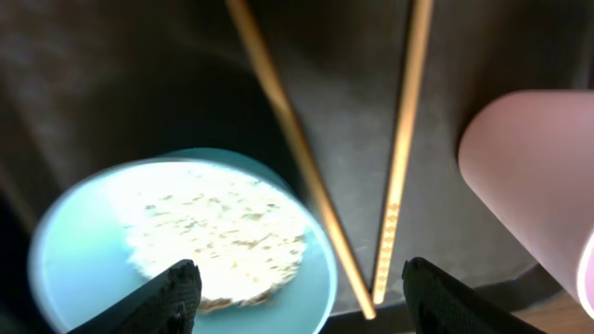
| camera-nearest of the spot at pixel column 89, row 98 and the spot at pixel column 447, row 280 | The spot at pixel column 447, row 280. |
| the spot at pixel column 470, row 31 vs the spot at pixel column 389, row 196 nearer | The spot at pixel column 470, row 31. |
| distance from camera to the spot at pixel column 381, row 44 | 5.3 inches. |
